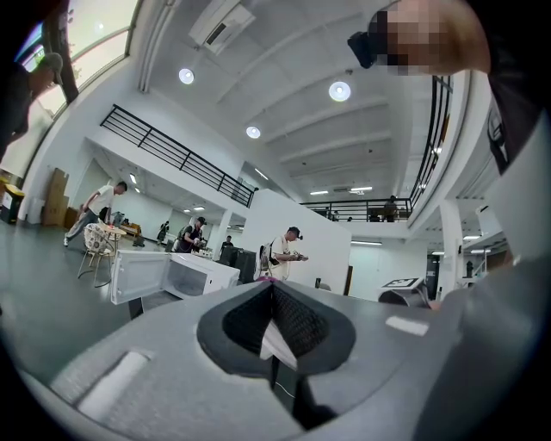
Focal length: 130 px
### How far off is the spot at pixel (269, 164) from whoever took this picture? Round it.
approximately 6.0 m

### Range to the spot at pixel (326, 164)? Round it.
approximately 5.7 m

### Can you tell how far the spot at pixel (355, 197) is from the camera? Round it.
approximately 6.8 m

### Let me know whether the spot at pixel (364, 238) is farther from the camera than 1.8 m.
yes

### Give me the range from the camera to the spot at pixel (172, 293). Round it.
approximately 0.6 m

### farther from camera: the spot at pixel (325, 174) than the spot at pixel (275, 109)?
yes

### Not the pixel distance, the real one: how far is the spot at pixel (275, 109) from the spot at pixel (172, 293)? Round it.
approximately 5.6 m

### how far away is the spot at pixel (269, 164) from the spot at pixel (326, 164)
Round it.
approximately 2.8 m

